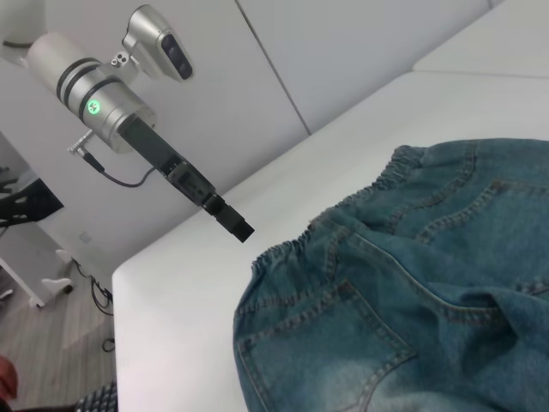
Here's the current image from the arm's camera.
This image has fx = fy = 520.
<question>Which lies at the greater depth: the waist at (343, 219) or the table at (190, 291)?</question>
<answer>the table</answer>
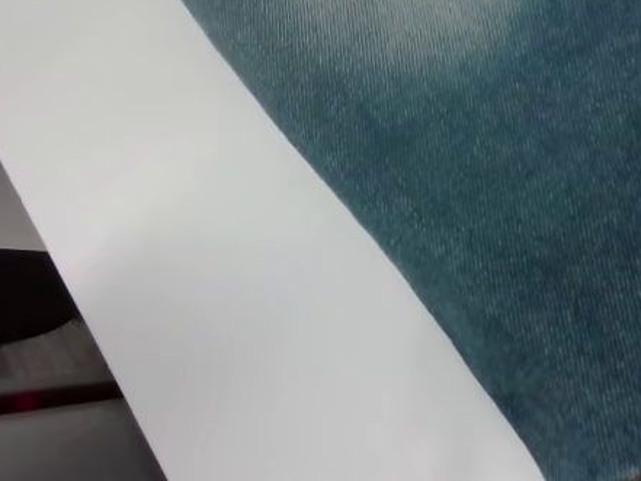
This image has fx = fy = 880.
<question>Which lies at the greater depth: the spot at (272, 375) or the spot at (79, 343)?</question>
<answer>the spot at (79, 343)</answer>
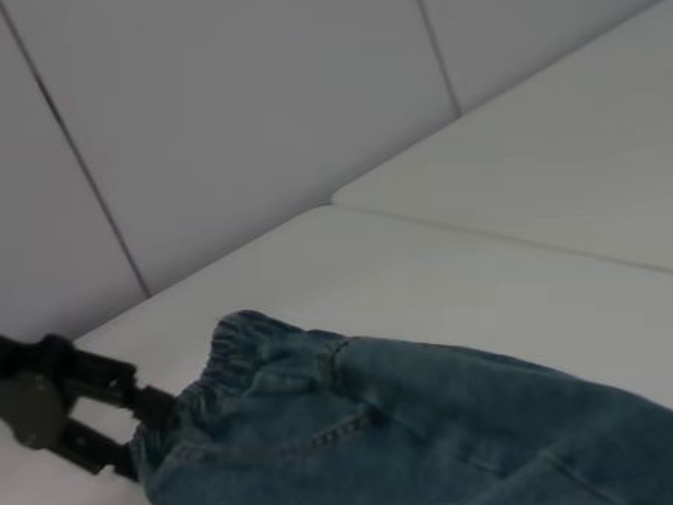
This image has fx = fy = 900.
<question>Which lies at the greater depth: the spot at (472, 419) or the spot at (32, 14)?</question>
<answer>the spot at (32, 14)</answer>
